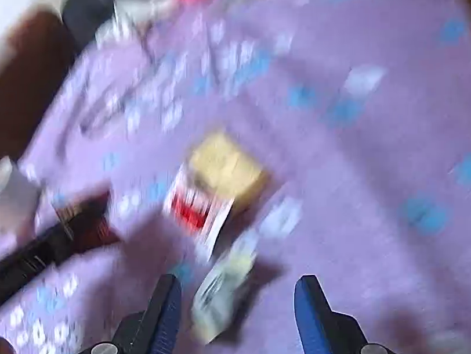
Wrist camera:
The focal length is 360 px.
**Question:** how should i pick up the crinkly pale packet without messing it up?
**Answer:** grip it gently across its narrow side and lift it slowly so you don't crush or tear it.

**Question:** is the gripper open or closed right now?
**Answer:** the gripper is open, with a clear gap between its two fingers.

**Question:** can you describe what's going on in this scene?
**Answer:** a gripper is reaching over a purple cloth with a blue and white flower pattern. a few small items are lying on it, including a yellowish block-like thing, a red and white packet and a pale greenish one. the picture is pretty blurry, and there's a dark object coming in from the left.

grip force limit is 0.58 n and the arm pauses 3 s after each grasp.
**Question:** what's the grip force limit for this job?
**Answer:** the grip force limit is 0.58 n.

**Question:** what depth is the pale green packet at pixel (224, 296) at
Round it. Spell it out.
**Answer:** nineteen centimetres

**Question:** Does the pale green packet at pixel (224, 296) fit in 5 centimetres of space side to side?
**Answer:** yep

